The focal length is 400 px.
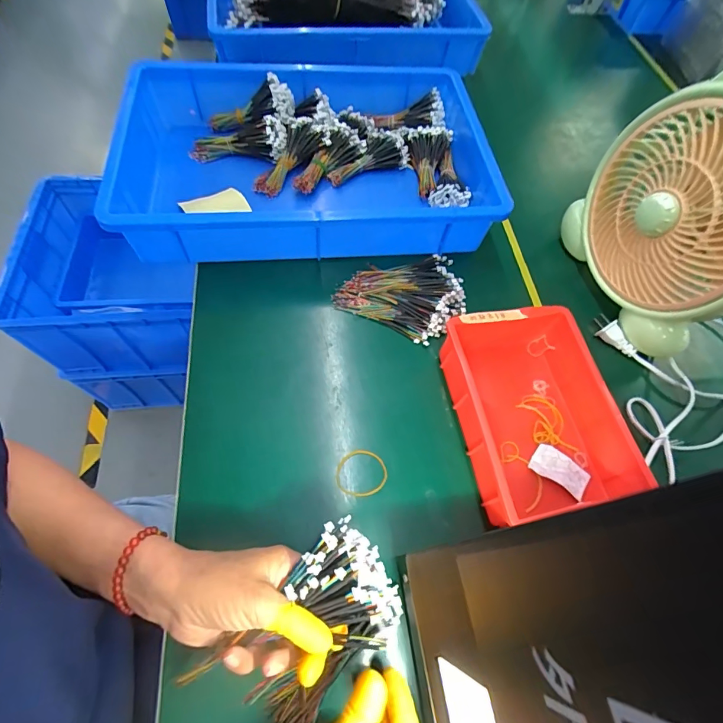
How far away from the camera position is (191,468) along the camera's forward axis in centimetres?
36.0

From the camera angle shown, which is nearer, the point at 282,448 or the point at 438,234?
the point at 282,448

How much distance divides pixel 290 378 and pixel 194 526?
16.1 centimetres

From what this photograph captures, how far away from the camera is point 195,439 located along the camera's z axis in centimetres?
37.3

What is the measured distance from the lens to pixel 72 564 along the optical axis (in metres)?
0.28

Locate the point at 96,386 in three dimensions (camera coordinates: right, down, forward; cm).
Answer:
(-67.3, 6.2, 101.5)

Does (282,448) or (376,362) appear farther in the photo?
(376,362)

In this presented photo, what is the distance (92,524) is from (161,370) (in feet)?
2.49

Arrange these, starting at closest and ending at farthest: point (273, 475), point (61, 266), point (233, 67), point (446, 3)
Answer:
point (273, 475) < point (233, 67) < point (446, 3) < point (61, 266)

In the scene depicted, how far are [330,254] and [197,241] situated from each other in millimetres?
151

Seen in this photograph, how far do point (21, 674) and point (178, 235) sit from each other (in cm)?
35.8

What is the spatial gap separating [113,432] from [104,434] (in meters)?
0.03

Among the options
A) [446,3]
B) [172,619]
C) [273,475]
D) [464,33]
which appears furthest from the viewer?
[446,3]

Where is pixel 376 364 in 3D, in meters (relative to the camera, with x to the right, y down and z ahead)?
(0.016, 0.004, 0.436)

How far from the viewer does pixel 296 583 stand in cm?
27.5

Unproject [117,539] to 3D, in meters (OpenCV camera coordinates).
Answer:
(-0.171, 0.125, 0.281)

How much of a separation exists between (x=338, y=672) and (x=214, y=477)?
182 mm

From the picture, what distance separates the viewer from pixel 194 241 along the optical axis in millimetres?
429

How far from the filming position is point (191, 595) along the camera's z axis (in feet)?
0.82

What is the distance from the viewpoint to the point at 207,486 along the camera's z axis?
354 millimetres

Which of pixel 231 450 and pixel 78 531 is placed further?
pixel 231 450

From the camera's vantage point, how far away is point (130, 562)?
0.885 ft

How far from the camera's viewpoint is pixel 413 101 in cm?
61.0
